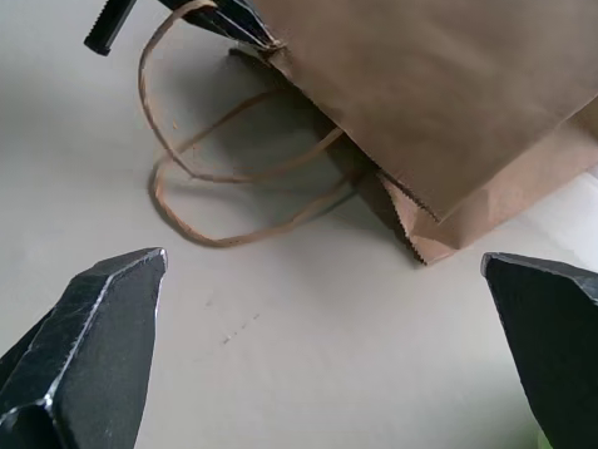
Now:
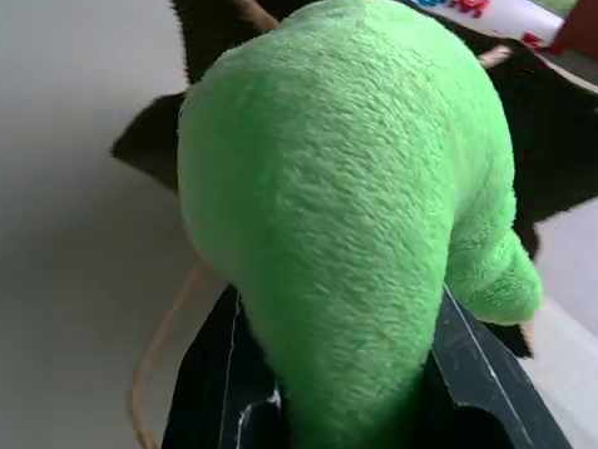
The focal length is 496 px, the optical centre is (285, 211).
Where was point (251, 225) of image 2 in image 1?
moved
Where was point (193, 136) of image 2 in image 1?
moved
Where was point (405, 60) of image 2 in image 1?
out of view
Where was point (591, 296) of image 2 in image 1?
out of view
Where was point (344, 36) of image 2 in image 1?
out of view
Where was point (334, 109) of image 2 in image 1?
out of view
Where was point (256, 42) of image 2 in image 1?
moved
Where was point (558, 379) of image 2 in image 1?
out of view
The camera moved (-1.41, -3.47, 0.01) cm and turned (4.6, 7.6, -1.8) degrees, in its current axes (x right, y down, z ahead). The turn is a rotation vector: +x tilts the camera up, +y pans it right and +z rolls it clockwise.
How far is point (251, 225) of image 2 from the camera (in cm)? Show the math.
Same point in image 1: it moved, so can't triangulate
Depth by eye ≈ 6.0 cm
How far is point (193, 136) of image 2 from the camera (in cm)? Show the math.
Same point in image 1: it moved, so can't triangulate
Depth by eye ≈ 6.7 cm
